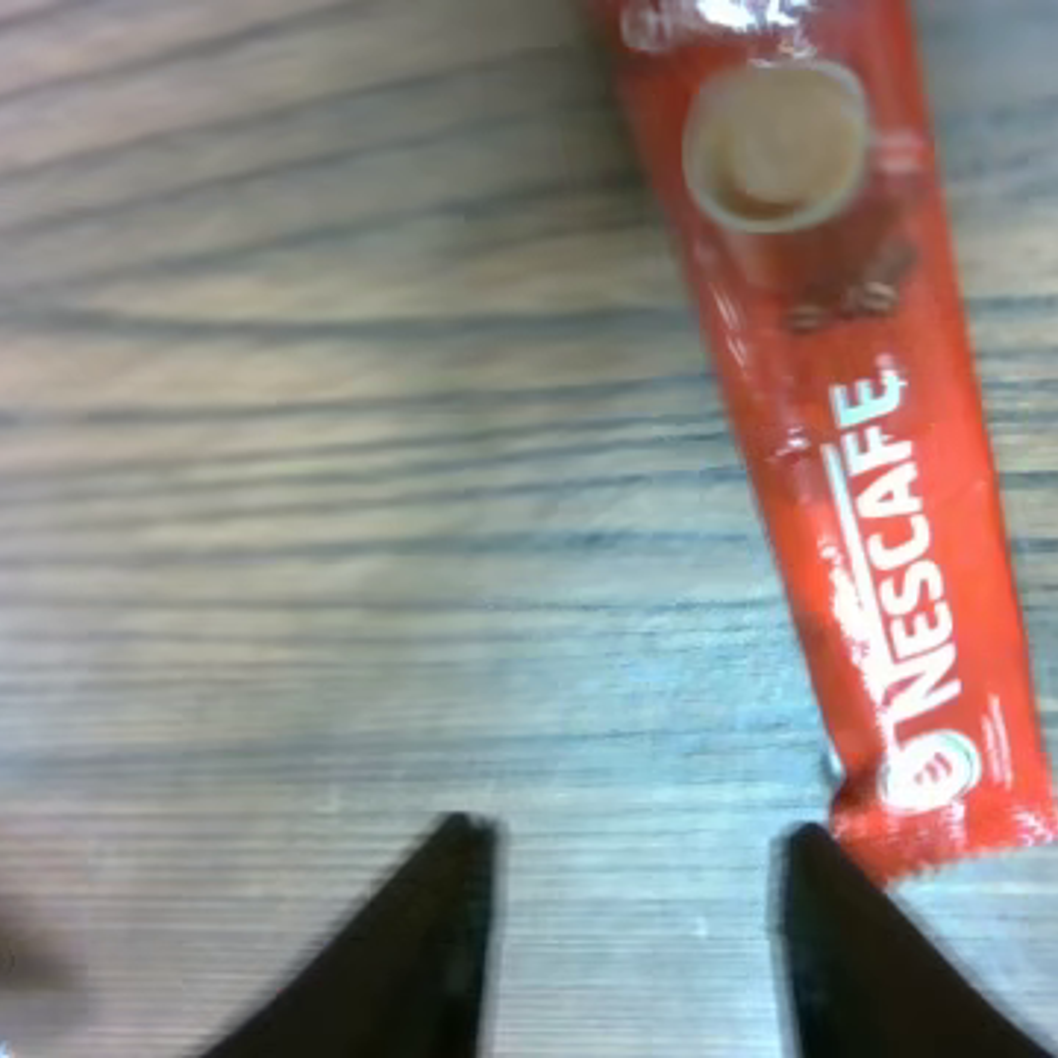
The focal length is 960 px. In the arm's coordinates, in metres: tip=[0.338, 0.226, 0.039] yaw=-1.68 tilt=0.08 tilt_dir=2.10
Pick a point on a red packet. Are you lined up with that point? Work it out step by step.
Red packet: pixel (774, 101)
Where the gripper would land: (665, 624)
Offset right in the image: about 0.012 m
Offset up in the image: about 0.069 m
Image right, in the arm's axes = (cos(yaw), sin(yaw)) = (cos(-1.68), sin(-1.68)) = (-0.109, -0.994)
Image up, in the arm's axes = (-sin(yaw), cos(yaw)) = (0.994, -0.109)
Move = offset right * image right + offset up * image up = 0.012 * (-0.109, -0.994) + 0.069 * (0.994, -0.109) = (0.067, -0.019) m
Target = tip + move = (0.338, 0.226) + (0.067, -0.019) = (0.405, 0.207) m
Distance to move = sqrt(0.067^2 + (-0.019)^2) = 0.070 m
Lined up (within 0.02 m)? 0.070 >= 0.02, so no
